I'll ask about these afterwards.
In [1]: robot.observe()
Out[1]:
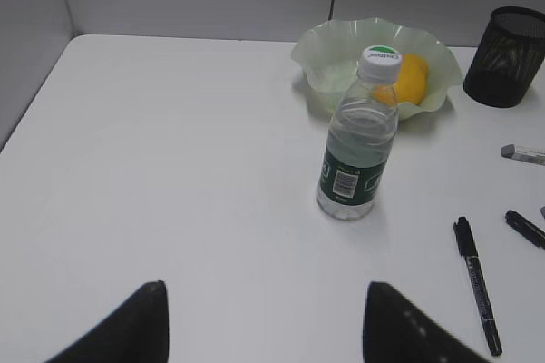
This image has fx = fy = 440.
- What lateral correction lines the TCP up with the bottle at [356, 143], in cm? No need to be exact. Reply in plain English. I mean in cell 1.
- It's 8 cm to the right.
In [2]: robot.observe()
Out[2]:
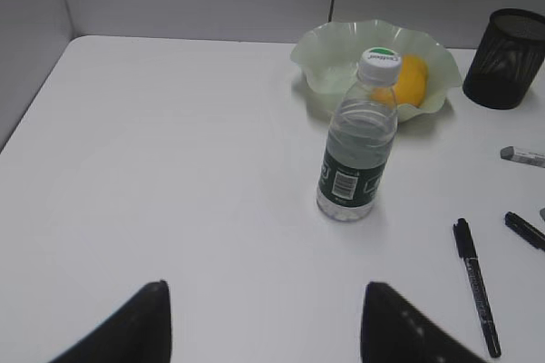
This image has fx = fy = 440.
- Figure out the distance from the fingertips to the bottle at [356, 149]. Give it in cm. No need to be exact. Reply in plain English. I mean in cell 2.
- I'd put it at 29 cm.
